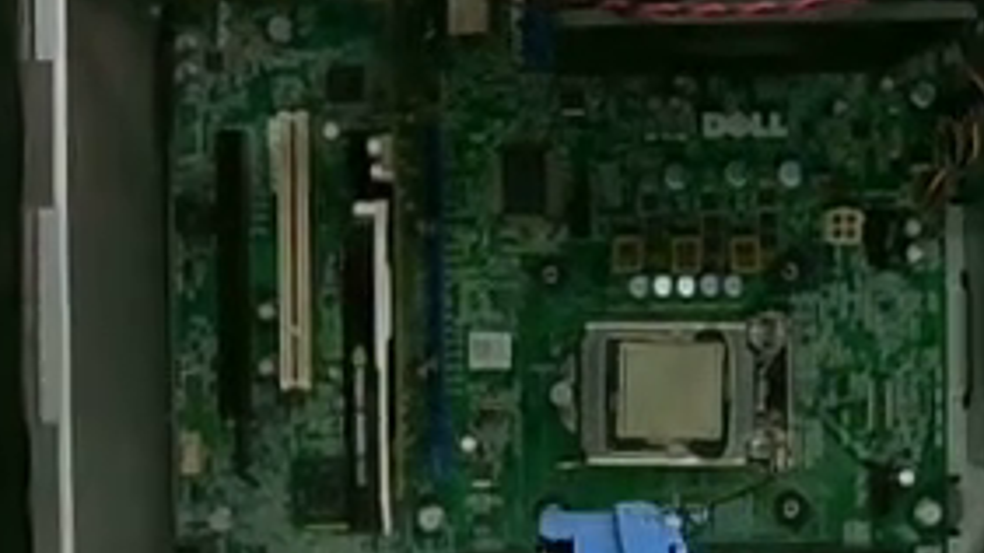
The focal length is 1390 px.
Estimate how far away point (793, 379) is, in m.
0.434
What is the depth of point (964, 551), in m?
0.445
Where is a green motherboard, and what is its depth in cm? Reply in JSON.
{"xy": [499, 285], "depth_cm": 43.7}
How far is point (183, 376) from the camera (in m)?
0.437
